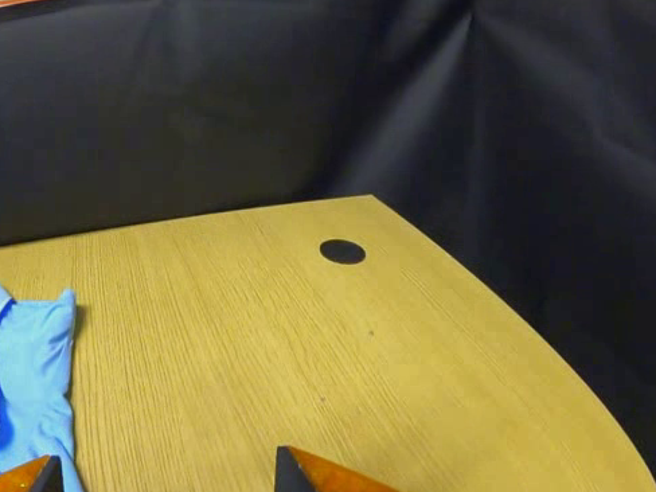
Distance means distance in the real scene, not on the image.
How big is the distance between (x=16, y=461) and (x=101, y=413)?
0.079 metres

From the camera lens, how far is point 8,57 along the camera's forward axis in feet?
1.038

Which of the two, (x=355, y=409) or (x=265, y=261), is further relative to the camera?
(x=265, y=261)

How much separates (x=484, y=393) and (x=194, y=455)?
0.255 metres

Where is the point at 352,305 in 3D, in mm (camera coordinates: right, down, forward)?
(27, 66, 431)

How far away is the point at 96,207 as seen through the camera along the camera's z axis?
1.545ft

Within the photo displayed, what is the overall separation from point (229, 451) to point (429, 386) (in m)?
0.180

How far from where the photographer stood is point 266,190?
0.599m

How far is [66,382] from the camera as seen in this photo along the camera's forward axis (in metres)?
0.271

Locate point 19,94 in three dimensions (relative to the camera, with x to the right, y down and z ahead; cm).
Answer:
(-30.6, -19.7, 34.5)

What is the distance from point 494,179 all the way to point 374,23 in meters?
0.410

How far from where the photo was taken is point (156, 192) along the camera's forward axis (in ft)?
1.658

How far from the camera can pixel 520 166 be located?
76.0cm

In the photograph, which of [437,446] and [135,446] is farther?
[437,446]

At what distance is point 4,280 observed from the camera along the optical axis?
37.2 centimetres

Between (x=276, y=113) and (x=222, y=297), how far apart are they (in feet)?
0.944

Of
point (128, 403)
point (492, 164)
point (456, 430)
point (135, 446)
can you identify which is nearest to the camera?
point (135, 446)

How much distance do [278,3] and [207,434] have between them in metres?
0.529

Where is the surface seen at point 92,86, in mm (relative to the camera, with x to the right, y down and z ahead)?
(-239, -207, 389)

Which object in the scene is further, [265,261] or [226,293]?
[265,261]

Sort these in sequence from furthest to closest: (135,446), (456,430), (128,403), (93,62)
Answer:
1. (93,62)
2. (456,430)
3. (128,403)
4. (135,446)

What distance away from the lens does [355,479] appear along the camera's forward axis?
0.119 metres

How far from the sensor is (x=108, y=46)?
0.376 m
